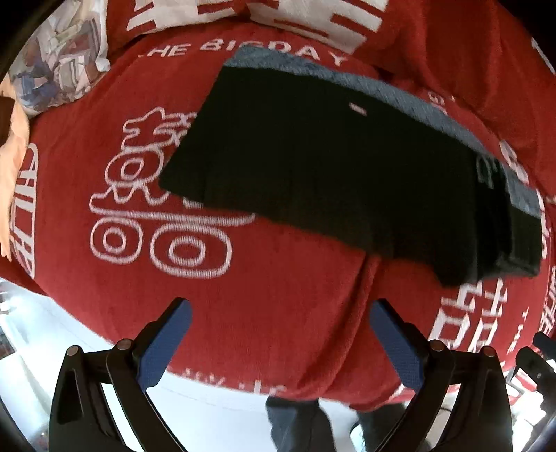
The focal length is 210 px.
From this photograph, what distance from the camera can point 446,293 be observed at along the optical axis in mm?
197

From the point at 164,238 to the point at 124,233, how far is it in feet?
0.168

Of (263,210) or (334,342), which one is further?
(334,342)

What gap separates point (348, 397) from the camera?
22.1cm

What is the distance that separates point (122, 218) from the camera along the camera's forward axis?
0.175 metres

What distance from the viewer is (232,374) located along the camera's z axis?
20.6 centimetres

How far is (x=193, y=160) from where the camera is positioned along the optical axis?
159 millimetres

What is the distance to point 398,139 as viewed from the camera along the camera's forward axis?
190mm

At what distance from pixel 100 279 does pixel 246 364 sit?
0.637ft

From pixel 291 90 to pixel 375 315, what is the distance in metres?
0.203

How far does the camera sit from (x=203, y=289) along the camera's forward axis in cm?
18.5

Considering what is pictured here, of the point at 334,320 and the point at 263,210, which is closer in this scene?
the point at 263,210

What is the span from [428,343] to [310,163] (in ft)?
0.519

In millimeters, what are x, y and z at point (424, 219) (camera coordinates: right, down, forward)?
(147, -17, 183)

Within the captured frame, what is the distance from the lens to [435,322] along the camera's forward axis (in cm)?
19.7

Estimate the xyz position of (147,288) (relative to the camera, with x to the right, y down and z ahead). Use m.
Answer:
(-0.133, 0.052, 0.180)
